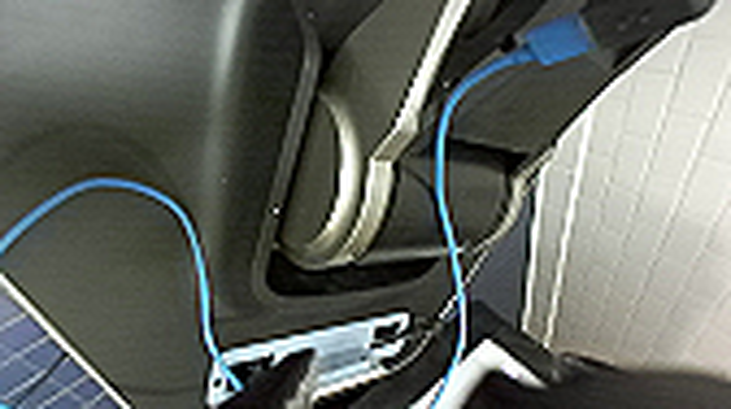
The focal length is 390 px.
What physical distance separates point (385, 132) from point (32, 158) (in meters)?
0.18

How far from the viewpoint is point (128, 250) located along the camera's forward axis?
0.23 m

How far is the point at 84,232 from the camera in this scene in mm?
214

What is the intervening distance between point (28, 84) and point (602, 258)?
130.6 cm

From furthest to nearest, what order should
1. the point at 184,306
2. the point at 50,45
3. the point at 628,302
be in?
the point at 628,302 > the point at 184,306 > the point at 50,45

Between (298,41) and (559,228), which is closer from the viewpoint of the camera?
(298,41)

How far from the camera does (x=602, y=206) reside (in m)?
1.05

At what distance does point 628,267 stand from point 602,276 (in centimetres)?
9.9

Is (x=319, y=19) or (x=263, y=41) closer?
(x=263, y=41)

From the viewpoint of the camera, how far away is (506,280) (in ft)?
4.54

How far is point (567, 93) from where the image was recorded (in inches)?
9.02

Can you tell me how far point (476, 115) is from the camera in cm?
21.0

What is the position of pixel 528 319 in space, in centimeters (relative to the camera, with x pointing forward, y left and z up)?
(159.9, -69.0, -42.8)

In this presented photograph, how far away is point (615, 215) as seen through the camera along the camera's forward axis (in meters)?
1.03

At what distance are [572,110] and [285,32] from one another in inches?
7.24

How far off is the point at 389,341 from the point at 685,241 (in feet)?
2.96

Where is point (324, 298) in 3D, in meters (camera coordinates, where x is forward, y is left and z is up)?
(0.315, 0.029, -0.066)

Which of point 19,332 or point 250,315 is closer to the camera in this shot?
point 250,315

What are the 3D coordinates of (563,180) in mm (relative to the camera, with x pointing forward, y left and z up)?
(1107, -577, 99)

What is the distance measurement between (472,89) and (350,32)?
0.15 meters

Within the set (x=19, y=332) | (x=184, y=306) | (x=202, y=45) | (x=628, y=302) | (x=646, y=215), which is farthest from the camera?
(x=628, y=302)

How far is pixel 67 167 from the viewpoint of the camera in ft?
0.67

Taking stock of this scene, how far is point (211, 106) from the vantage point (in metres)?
0.24
